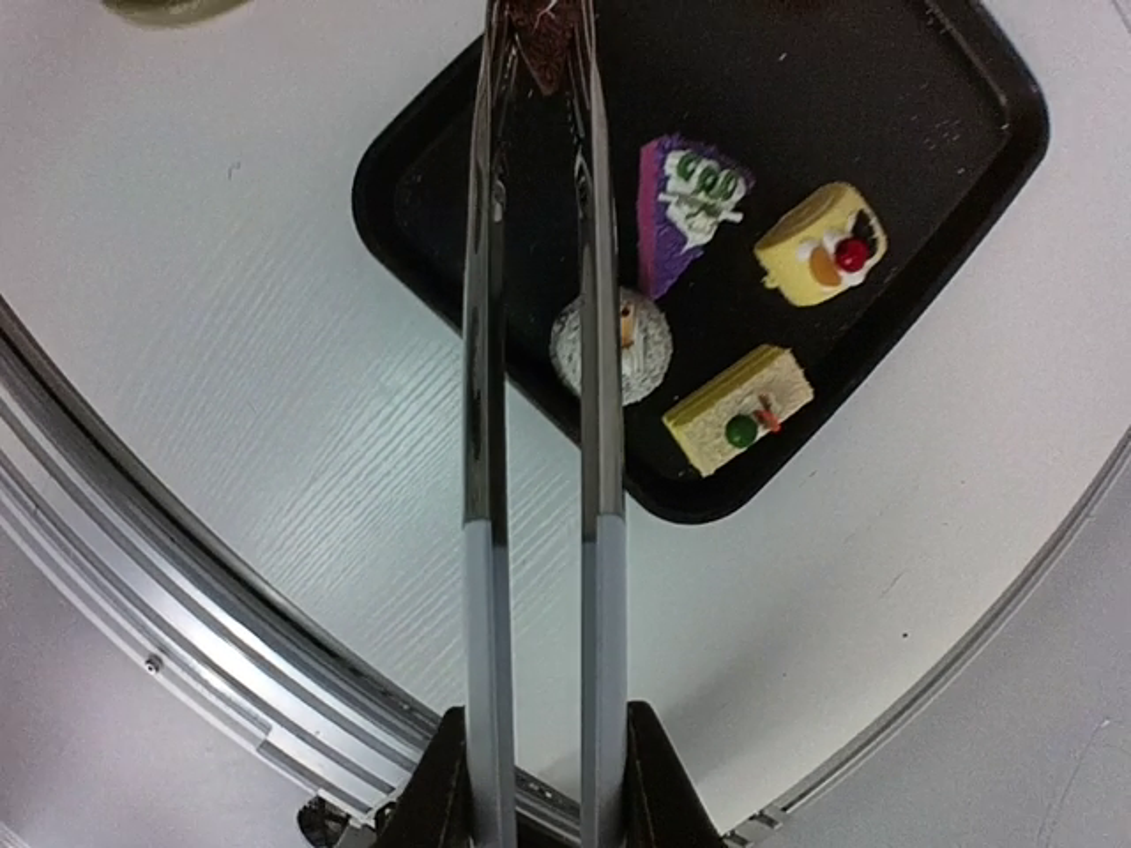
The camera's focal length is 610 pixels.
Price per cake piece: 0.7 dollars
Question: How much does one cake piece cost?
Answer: 0.7 dollars

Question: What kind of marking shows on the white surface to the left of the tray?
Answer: Fine parallel lines

Question: Along the viewing direction, how far away is the black tray at [866, 98]? No need to be exact.
Answer: 262 mm

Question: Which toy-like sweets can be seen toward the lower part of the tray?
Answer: A purple wedge, a yellow roll, a white round one and a yellow rectangular slice

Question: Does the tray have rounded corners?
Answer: Yes, it does

